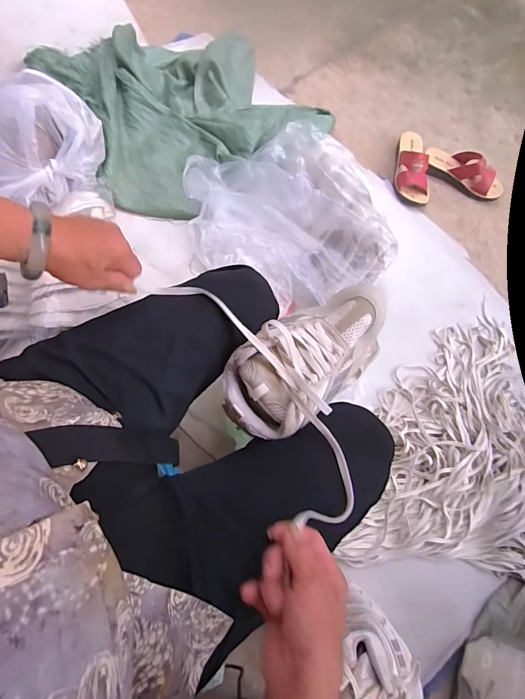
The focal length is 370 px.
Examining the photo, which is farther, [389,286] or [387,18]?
[387,18]

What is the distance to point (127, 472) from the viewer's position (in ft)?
1.008

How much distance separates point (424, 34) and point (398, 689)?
5.536 ft

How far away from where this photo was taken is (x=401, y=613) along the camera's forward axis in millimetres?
735

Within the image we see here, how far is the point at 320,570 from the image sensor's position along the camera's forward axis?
0.286 m

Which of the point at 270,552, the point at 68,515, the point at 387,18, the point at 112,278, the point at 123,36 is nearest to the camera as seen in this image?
the point at 68,515

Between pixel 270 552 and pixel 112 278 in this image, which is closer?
pixel 270 552

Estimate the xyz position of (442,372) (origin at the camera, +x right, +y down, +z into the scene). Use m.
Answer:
(0.415, 0.053, 0.851)

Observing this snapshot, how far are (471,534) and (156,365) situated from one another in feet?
2.418

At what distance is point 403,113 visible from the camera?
3.573ft

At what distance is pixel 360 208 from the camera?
0.762 meters

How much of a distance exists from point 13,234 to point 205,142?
81.4 centimetres

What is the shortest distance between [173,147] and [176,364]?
0.822 m

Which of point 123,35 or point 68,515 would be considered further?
point 123,35

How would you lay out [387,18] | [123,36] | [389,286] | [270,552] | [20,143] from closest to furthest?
[270,552] < [20,143] < [389,286] < [123,36] < [387,18]

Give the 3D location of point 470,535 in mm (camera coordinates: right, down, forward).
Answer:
(420, 376, 743)

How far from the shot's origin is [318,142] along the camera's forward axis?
2.788ft

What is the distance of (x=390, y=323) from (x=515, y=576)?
0.566 meters

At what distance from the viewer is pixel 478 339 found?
88.1cm

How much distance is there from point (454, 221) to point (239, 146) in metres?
0.601

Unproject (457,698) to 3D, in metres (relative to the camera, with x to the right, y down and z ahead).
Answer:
(0.356, 0.639, 0.674)

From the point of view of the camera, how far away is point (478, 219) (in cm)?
100.0

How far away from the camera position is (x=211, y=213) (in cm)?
81.7
